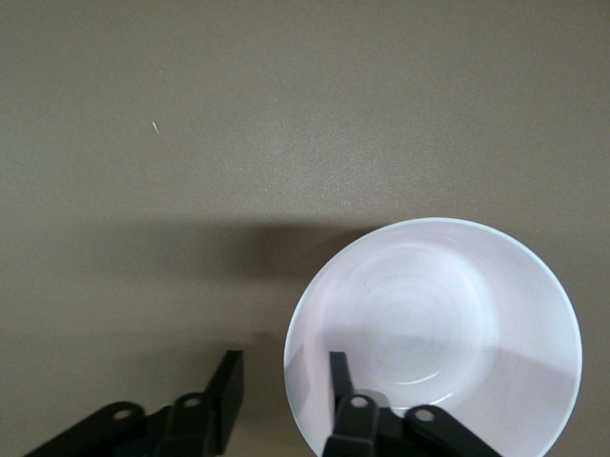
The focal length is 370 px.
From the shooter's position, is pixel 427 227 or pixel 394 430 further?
pixel 427 227

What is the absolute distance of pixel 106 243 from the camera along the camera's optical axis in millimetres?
181

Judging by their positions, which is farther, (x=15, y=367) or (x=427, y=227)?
(x=15, y=367)

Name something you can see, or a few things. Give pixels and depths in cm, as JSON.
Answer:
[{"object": "pink bowl", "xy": [448, 324], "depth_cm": 18.3}]

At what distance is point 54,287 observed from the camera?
0.600ft

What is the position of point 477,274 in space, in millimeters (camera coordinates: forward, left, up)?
(175, -80, -20)

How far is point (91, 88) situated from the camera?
6.81 inches

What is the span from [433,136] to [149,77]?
0.450ft

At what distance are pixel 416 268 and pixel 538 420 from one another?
3.17 inches

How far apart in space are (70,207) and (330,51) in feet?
0.478

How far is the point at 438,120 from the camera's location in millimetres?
174

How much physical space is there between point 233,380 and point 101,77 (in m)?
0.150

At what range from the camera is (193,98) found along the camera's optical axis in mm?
174

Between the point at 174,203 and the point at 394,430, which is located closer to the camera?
the point at 394,430

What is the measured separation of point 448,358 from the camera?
184mm

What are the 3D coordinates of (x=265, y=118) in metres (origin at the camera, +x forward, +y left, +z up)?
(0.175, 0.020, 0.054)

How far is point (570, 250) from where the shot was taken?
179mm

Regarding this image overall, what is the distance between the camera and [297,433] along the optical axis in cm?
19.2
